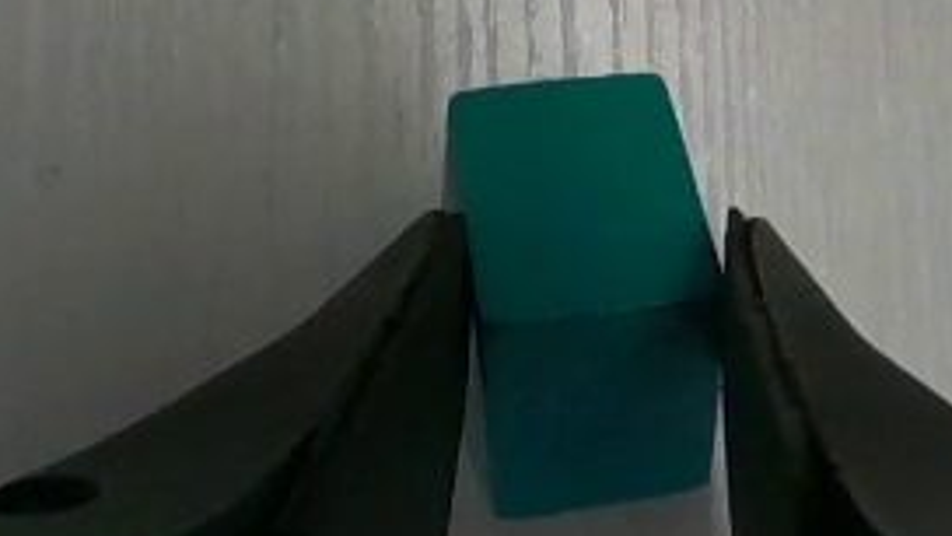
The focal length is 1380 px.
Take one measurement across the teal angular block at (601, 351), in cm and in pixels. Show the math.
Real size ≈ 4.8 cm
Endpoints: (565, 81), (621, 498)
Size in the image = sqrt((621 - 565)^2 + (498 - 81)^2) = 421 px
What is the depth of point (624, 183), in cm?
14.7
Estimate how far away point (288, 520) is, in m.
0.07
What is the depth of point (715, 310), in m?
0.14
